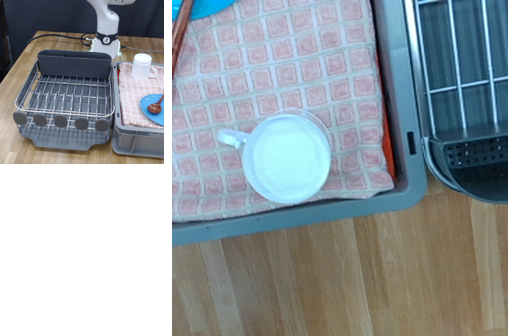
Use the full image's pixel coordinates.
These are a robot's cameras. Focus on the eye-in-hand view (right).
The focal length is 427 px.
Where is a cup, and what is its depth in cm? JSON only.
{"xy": [287, 155], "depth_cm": 32.1}
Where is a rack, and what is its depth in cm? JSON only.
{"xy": [459, 56], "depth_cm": 42.8}
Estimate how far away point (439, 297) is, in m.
0.52
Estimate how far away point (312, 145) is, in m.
0.32
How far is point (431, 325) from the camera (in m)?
0.53
